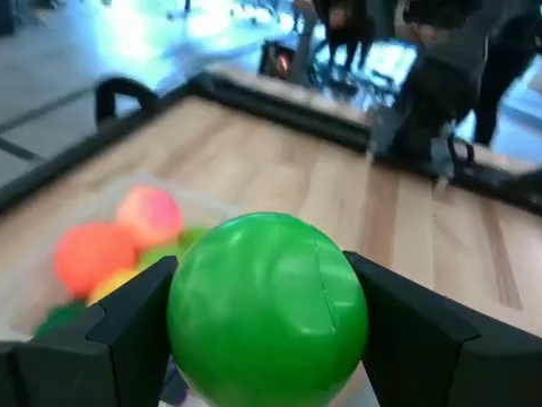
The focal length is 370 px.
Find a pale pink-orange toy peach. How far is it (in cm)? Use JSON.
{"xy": [148, 214], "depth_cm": 26.8}
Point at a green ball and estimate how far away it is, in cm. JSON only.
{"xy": [269, 314], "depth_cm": 7.0}
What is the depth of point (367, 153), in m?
0.543
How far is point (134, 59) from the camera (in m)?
3.073
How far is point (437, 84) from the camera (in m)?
0.463
